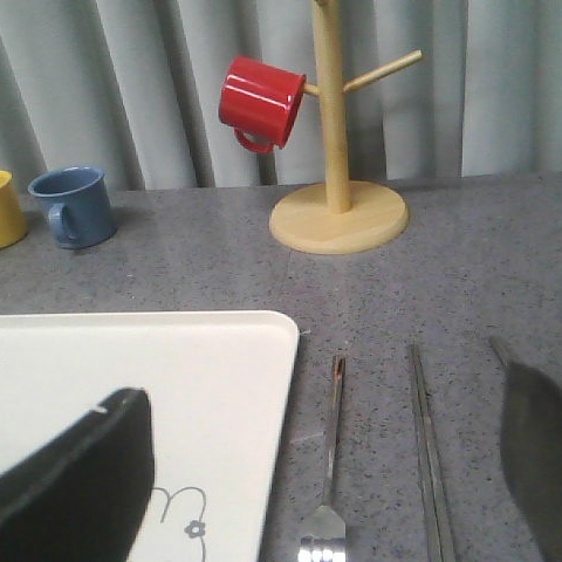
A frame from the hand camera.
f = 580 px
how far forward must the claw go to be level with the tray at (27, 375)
0.285 m
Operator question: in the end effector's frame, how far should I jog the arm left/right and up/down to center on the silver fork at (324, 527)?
0.001 m to the left, 0.177 m down
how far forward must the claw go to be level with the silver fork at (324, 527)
0.152 m
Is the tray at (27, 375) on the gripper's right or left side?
Left
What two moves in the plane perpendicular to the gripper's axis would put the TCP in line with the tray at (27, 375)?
0.227 m to the left, 0.160 m down
